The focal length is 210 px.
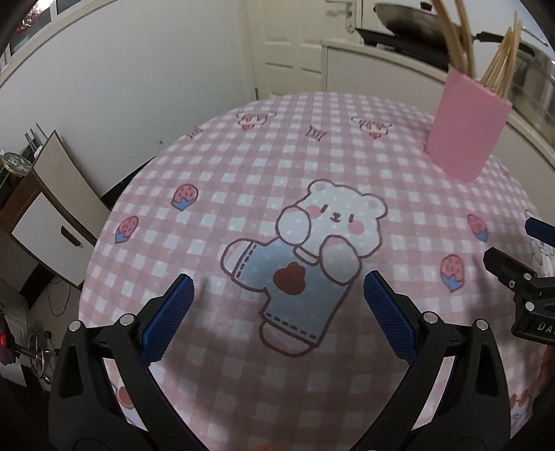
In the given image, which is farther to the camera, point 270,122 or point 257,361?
point 270,122

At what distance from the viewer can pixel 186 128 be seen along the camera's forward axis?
1.32m

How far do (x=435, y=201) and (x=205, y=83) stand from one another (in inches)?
59.34

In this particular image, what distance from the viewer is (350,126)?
0.23 m

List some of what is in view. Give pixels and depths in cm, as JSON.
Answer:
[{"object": "panelled door", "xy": [287, 45], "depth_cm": 96.3}]

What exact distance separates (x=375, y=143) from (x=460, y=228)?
0.413ft

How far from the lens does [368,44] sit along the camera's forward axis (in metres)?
0.39

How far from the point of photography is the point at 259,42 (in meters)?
1.07

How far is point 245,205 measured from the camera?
165 mm

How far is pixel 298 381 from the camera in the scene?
0.09 m

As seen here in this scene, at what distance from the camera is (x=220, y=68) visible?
119.9cm

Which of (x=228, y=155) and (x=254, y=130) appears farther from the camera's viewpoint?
(x=254, y=130)

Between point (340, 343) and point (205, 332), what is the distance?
0.08 m

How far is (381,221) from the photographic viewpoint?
0.15 m

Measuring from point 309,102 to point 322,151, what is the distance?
0.400ft

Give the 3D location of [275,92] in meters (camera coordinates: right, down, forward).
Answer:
(-0.022, -0.823, 1.296)

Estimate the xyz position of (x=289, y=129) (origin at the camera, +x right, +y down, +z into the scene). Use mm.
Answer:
(12, -95, 230)

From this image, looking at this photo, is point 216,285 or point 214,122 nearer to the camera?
point 216,285
